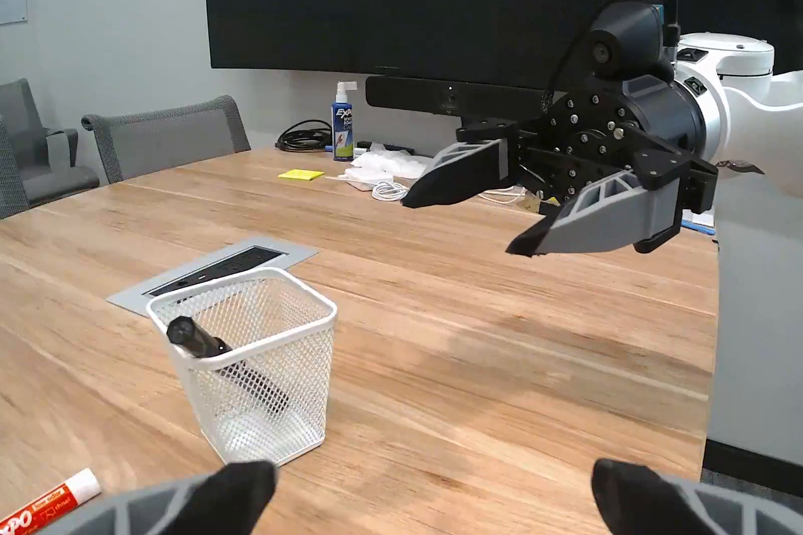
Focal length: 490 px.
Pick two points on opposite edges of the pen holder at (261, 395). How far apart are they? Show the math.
Real span ≈ 13.3 cm
Opposite edges: (227, 277), (306, 451)
Span in pixels = √((306 − 227)² + (451 − 277)²) = 191 px
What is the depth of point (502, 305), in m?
0.565
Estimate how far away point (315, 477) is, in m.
0.328
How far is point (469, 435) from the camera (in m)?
0.375
